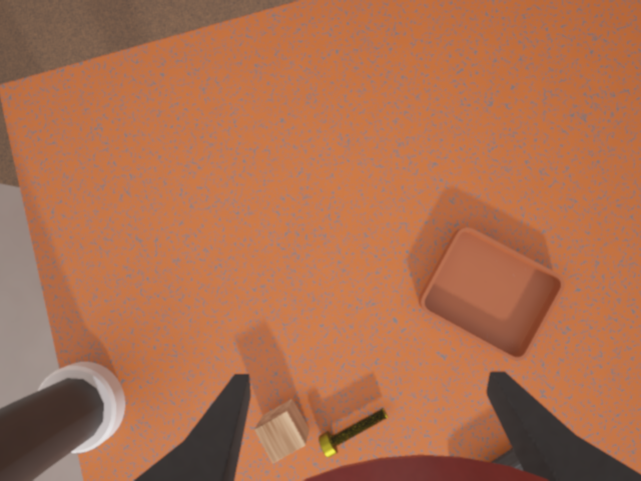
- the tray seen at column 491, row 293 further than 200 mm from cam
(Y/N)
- Y
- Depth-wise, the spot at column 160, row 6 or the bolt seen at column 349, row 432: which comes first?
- the bolt seen at column 349, row 432
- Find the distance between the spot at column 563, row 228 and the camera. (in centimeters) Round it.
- about 43 cm
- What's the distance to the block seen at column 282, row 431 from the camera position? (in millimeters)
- about 414 mm
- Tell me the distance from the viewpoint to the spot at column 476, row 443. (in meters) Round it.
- about 0.43 m
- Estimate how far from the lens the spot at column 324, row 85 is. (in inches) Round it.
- about 18 in
